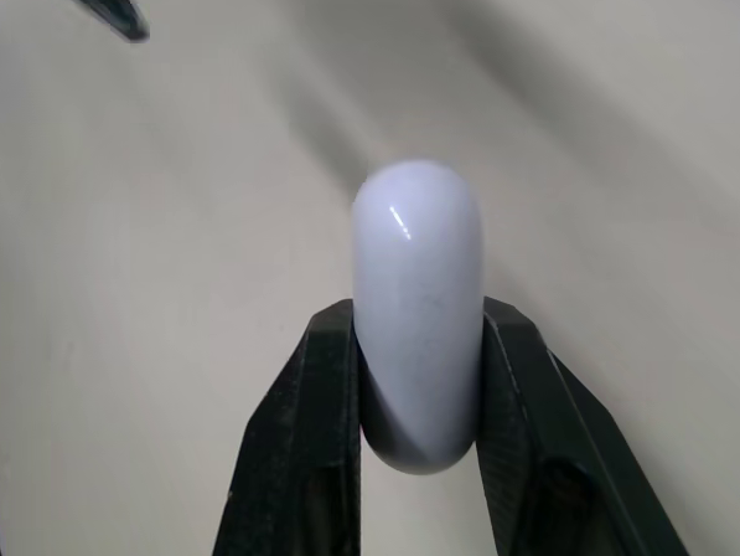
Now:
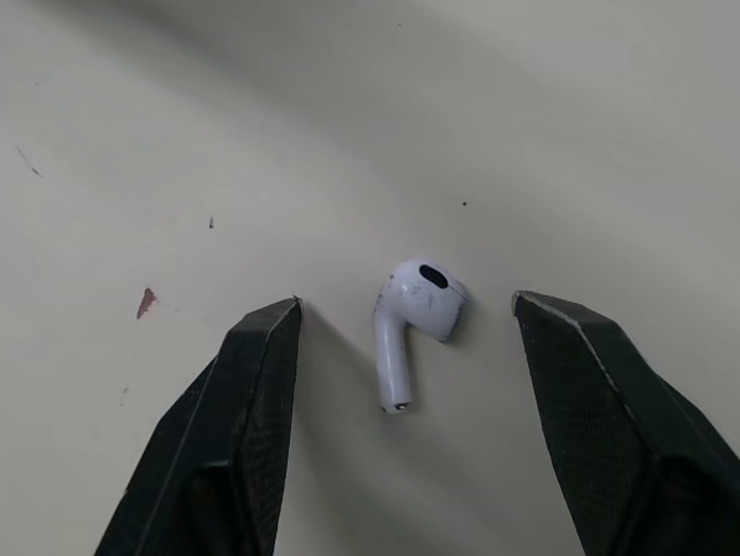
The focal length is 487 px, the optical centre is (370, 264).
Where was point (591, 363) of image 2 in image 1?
on the gripper
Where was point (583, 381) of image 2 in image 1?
on the gripper
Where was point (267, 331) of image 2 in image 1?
on the gripper
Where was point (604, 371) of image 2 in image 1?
on the gripper
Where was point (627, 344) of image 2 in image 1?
on the gripper
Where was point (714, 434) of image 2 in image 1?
on the gripper
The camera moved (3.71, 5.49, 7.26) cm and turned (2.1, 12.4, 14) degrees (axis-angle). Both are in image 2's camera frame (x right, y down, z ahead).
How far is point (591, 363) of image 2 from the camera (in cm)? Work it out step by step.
In image 1: it moves with the camera, so can't triangulate
Estimated depth ≈ 7.0 cm
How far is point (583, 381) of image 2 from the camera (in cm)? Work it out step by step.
In image 1: it moves with the camera, so can't triangulate
Estimated depth ≈ 7.2 cm
